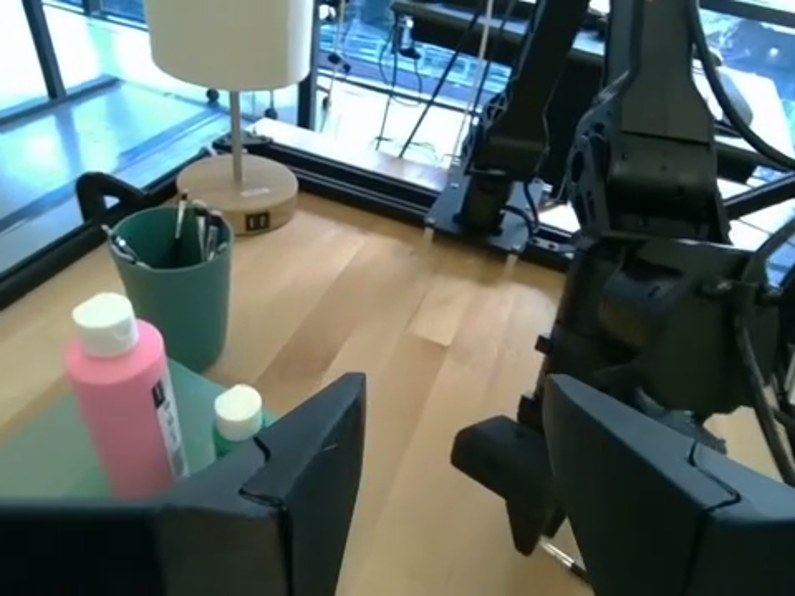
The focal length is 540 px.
The dark green cup, relative to the gripper: left side or right side? Reply in plain English.
Should be left.
Give me the in-plane correction for aiming the gripper at the shorter green bottle at (242, 419). In inches, please. Round it. Reply in plain English.
4 inches left and 4 inches down should do it.
Which way is the taller pink bottle at (113, 356) from the fingertips, left or right, and how far (inches)? Round it. Reply in plain English.
My estimate is 6 inches left.
what sideways move puts the gripper in line with the white cap at (103, 317) (inches)? Round it. Reply in plain English.
Best guess: 6 inches left.
After going 10 inches forward, am I still short of the taller pink bottle at (113, 356)?
no
